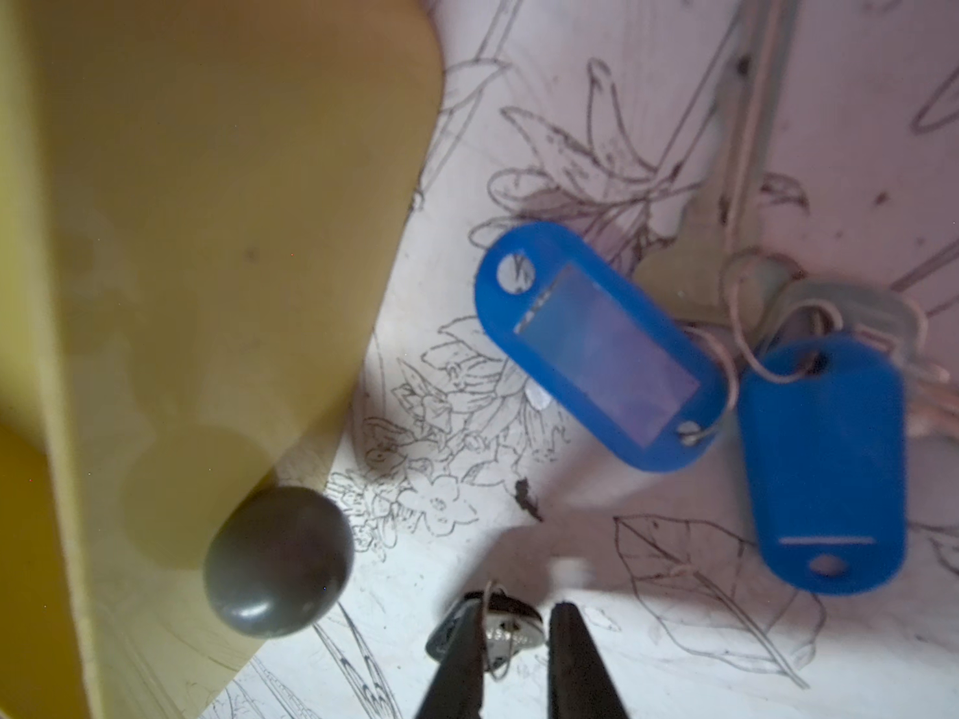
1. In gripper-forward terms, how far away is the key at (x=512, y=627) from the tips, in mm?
Around 12 millimetres.
